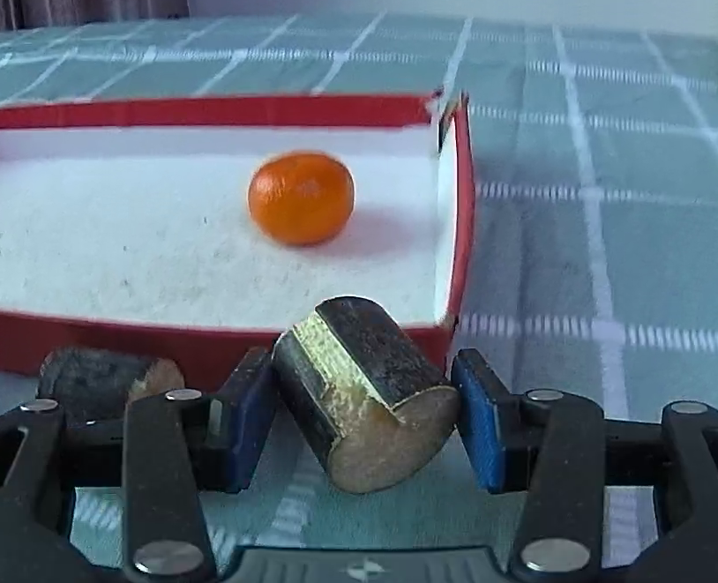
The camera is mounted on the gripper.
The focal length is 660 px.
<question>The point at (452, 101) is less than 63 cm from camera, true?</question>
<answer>Yes</answer>
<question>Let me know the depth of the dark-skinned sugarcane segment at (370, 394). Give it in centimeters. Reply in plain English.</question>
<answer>Relative to the camera, the dark-skinned sugarcane segment at (370, 394) sits at a depth of 12.4 cm.</answer>
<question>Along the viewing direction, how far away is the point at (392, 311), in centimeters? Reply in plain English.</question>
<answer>In this image, the depth of the point at (392, 311) is roughly 25.0 cm.</answer>
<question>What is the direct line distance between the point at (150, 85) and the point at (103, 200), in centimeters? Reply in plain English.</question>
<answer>Going straight from the point at (150, 85) to the point at (103, 200) covers 20.8 cm.</answer>
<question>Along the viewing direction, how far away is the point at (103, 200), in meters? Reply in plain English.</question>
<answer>Relative to the camera, the point at (103, 200) sits at a depth of 0.329 m.</answer>
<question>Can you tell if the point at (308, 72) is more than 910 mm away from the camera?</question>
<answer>No</answer>
